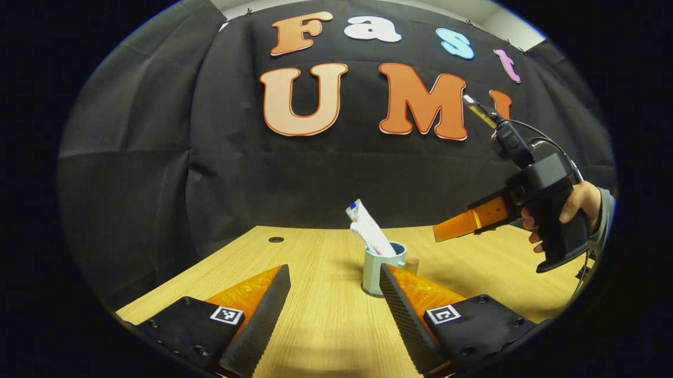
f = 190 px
If I'm looking through this camera, how far away is point x=266, y=77 (cm)?
roughly 56.2 centimetres
If I'm looking through this camera, how far away is point x=290, y=306 (cm)?
roughly 28.2 centimetres
If I'm looking through this camera, how far away is point x=422, y=140 (cm)?
roughly 62.2 centimetres
If I'm looking through this camera, how far away is point x=487, y=147 (cm)?
roughly 61.5 centimetres
If I'm looking through this camera, how far away is point x=183, y=133 (cm)?
roughly 42.0 centimetres
